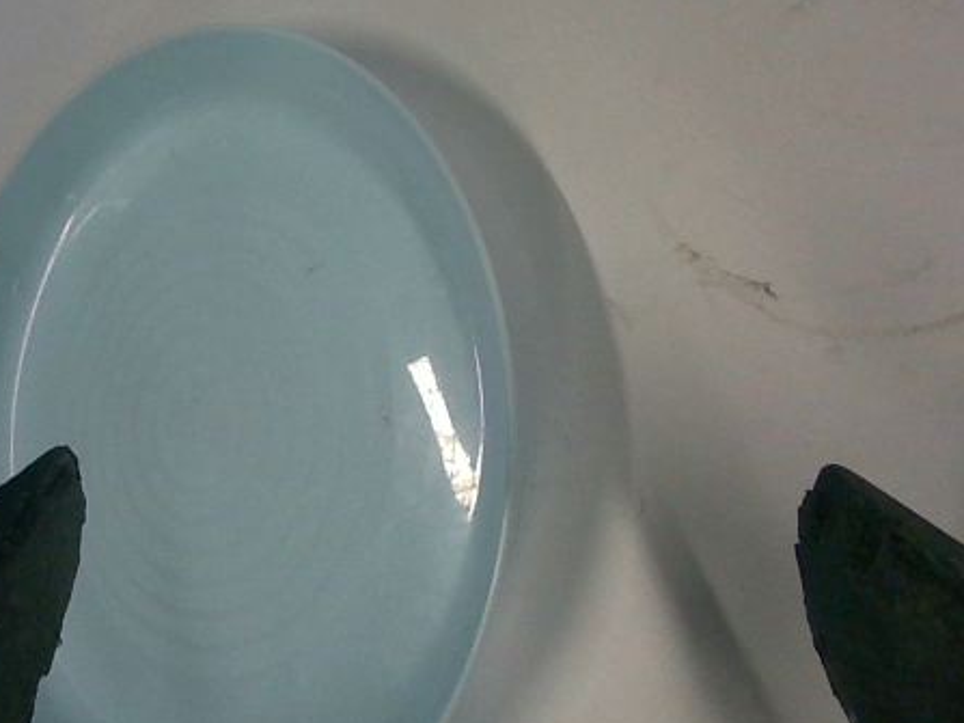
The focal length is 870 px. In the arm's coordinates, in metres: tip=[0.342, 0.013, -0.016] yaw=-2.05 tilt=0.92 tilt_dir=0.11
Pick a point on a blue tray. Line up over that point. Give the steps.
Blue tray: pixel (227, 400)
Going straight down, the gripper lands at: (629, 477)
Gap right in the image ≈ -0.095 m
Gap up in the image ≈ 0.015 m
Image right, in the arm's axes = (cos(yaw), sin(yaw)) = (cos(-2.05), sin(-2.05)) = (-0.461, -0.887)
Image up, in the arm's axes = (-sin(yaw), cos(yaw)) = (0.887, -0.461)
Move = gap right × image right + gap up × image up = -0.095 × (-0.461, -0.887) + 0.015 × (0.887, -0.461) = (0.057, 0.077) m
New position = tip + move = (0.342, 0.013) + (0.057, 0.077) = (0.399, 0.090) m
Length of the move = √(0.057² + 0.077²) = 0.096 m
Lined up to begin with (within 0.02 m)? 0.096 ≥ 0.02, so no
